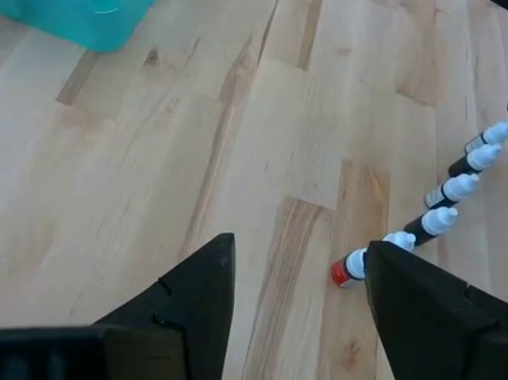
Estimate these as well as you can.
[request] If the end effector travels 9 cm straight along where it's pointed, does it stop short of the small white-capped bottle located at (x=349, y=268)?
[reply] yes
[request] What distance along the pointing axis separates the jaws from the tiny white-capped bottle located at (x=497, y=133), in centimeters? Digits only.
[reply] 22.3
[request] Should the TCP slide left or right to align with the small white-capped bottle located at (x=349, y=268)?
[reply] right
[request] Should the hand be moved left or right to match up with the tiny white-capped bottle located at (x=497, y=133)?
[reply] right
